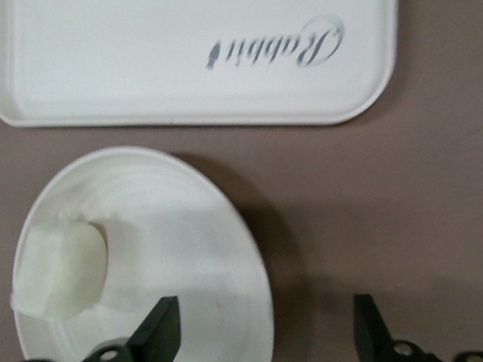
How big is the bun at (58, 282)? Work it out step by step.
True size: about 6.4 cm
Endpoints: (50, 319), (72, 220)
Size in pixels = sqrt((72 - 50)^2 + (319 - 220)^2) = 101 px
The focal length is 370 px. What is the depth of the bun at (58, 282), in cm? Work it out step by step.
Distance from the camera = focal length * true size / size in pixels = 370 * 6.4 / 101 = 23.4 cm
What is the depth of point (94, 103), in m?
0.259
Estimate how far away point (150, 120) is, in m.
0.240
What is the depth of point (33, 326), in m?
0.261
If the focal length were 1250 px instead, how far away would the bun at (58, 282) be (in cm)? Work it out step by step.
Distance from the camera = focal length * true size / size in pixels = 1250 * 6.4 / 101 = 79.2 cm
